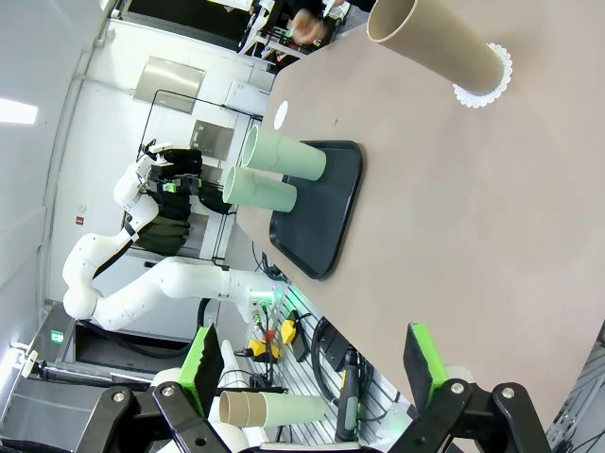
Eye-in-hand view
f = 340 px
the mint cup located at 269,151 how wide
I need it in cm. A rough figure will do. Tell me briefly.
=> It measures about 7 cm.
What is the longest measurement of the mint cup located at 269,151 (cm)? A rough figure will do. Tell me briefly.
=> Around 17 cm, longest side.
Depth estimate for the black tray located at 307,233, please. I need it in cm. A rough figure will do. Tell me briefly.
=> Around 71 cm.
